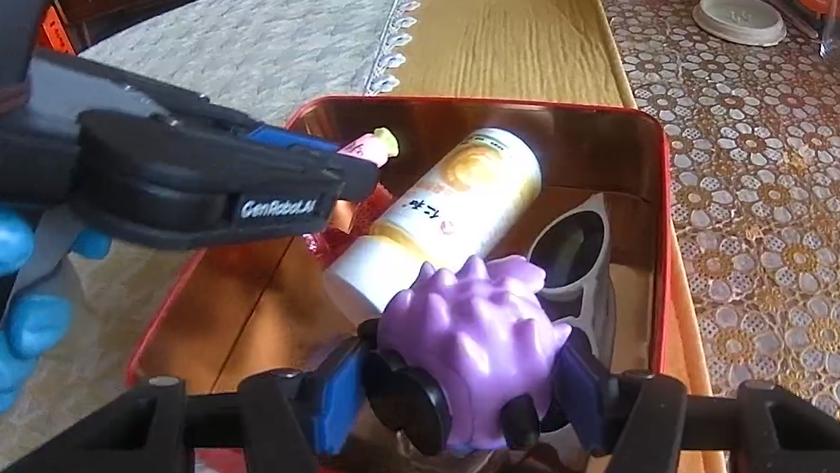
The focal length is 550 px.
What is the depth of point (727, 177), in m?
0.288
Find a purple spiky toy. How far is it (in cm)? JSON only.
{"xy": [474, 337], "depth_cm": 11.8}
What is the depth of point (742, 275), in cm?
24.2
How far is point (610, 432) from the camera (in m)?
0.092
